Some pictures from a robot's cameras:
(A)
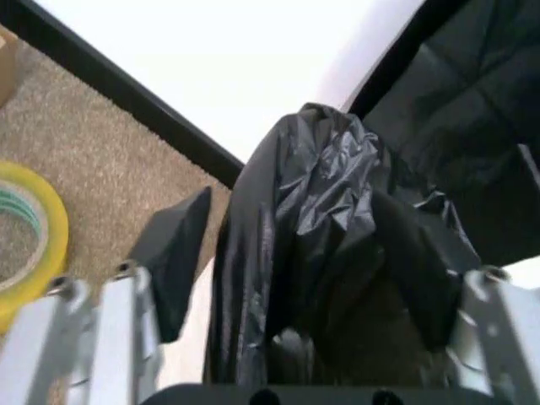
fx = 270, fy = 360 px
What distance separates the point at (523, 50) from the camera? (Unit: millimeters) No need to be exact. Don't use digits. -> two hundred sixty-four millimetres
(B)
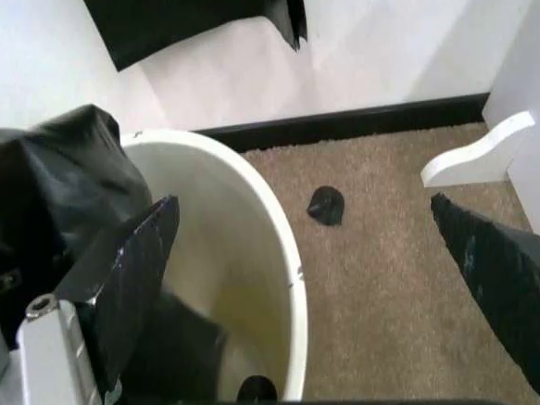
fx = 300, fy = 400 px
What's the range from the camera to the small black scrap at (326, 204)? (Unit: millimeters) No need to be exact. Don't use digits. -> five hundred forty-seven millimetres
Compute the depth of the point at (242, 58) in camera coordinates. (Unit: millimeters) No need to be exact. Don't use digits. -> four hundred eighty-six millimetres
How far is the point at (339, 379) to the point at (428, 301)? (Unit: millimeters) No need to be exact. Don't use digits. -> one hundred sixty-five millimetres
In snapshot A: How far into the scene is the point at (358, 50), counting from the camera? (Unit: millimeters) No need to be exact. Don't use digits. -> three hundred nine millimetres
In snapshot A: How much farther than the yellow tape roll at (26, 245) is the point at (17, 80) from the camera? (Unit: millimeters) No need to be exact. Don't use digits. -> fifty-eight millimetres
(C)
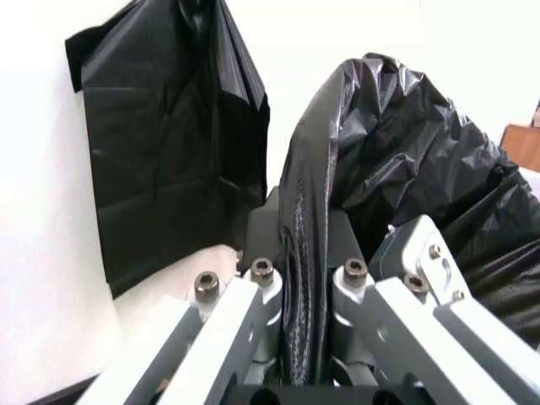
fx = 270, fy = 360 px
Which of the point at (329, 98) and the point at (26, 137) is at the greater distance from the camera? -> the point at (26, 137)
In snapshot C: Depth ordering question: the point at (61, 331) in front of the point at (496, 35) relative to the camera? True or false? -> true
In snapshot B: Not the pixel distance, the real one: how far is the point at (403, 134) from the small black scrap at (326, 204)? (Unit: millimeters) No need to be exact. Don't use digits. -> one hundred ninety-nine millimetres
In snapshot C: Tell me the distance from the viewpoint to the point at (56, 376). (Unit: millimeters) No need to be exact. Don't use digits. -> four hundred fifty-four millimetres
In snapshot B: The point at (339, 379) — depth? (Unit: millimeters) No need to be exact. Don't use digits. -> four hundred twenty-four millimetres
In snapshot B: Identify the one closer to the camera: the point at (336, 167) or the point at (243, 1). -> the point at (243, 1)
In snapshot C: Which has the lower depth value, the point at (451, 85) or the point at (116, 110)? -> the point at (116, 110)
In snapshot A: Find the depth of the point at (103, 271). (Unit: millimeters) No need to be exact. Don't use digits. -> three hundred twenty-five millimetres
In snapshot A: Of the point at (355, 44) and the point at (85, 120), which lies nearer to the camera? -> the point at (355, 44)
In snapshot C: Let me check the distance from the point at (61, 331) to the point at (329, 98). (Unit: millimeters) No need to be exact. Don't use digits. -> five hundred sixteen millimetres
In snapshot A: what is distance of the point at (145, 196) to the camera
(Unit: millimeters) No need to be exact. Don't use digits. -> three hundred eighty-five millimetres
